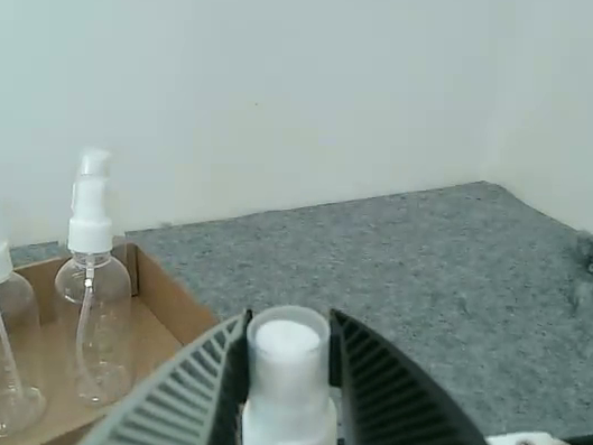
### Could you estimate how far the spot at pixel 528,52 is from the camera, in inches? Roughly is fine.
30 inches

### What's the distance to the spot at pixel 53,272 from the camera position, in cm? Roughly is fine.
38 centimetres

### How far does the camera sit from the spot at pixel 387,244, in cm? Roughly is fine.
60 centimetres

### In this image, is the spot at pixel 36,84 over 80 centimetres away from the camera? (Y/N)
N

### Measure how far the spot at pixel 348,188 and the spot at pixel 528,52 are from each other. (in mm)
356 millimetres

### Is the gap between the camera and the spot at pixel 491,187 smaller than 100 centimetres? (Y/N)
Y

